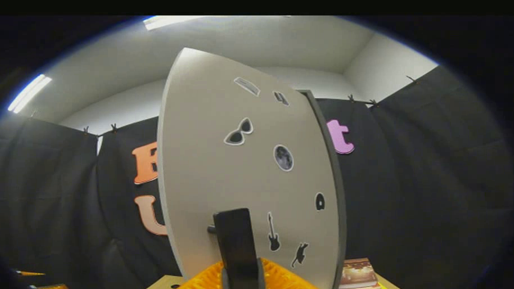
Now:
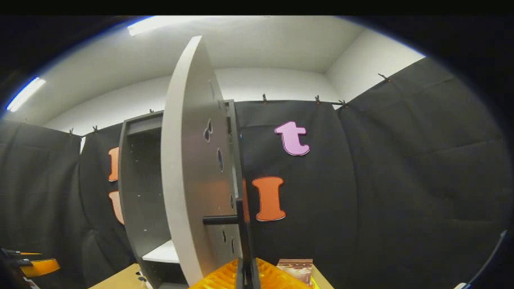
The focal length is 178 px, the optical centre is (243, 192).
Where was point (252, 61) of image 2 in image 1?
[274, 60]
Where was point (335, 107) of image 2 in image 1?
[368, 106]
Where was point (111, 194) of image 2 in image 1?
[138, 199]
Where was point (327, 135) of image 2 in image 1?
[367, 134]
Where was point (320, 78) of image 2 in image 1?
[340, 78]
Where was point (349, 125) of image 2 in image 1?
[384, 124]
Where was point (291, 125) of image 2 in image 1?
[334, 123]
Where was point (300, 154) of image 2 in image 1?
[346, 153]
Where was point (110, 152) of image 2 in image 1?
[134, 151]
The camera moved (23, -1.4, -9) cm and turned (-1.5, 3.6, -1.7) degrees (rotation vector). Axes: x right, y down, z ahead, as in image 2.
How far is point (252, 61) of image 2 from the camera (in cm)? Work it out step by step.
Match in image 1: (274, 60)
Lens distortion: too large to triangulate
Depth ~ 174.5 cm
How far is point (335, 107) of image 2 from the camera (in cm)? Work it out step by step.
Match in image 1: (368, 106)
Lens distortion: too large to triangulate
Depth ~ 117.2 cm
